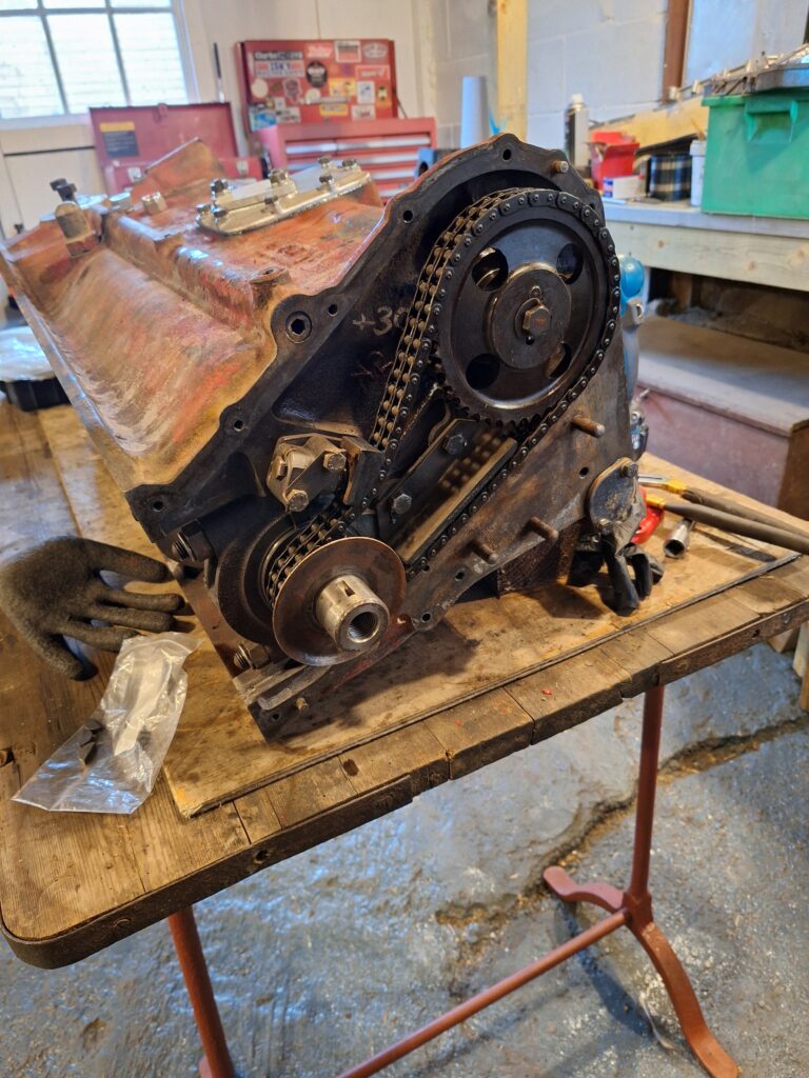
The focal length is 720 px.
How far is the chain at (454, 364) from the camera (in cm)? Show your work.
Edges: (483, 197), (274, 596)
Real size ≈ 27.0 cm
Apparent size = √((483 − 274)² + (596 − 197)²) = 450 px
Depth = focal length × real size ÷ apparent size = 720 × 27.0 ÷ 450 = 43.2 cm
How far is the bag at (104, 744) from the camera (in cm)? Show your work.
Edges: (194, 640), (69, 813)
Real size ≈ 16.1 cm
Apparent size = √((194 − 69)² + (813 − 640)²) = 213 px
Depth = focal length × real size ÷ apparent size = 720 × 16.1 ÷ 213 = 54.4 cm
